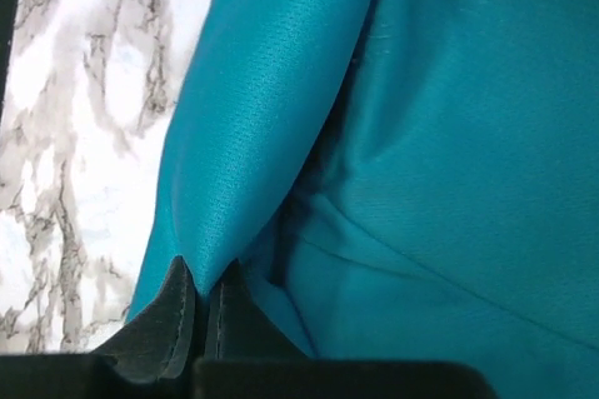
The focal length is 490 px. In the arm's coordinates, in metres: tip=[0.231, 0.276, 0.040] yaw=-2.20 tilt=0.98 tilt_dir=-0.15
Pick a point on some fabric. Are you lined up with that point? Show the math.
Fabric: at (395, 134)
Going straight down, the gripper lands at: (261, 258)
Offset right in the picture: about 0.052 m
Offset up in the picture: about 0.039 m
Picture right, in the arm's axes = (cos(yaw), sin(yaw)) = (cos(-2.20), sin(-2.20)) = (-0.589, -0.808)
Picture up, in the arm's axes = (-sin(yaw), cos(yaw)) = (0.808, -0.589)
Move = offset right * picture right + offset up * picture up = 0.052 * (-0.589, -0.808) + 0.039 * (0.808, -0.589) = (0.001, -0.065) m
New position = tip + move = (0.231, 0.276) + (0.001, -0.065) = (0.232, 0.211) m
Distance to move = sqrt(0.001^2 + (-0.065)^2) = 0.065 m
Lined up (within 0.02 m)? 0.065 >= 0.02, so no
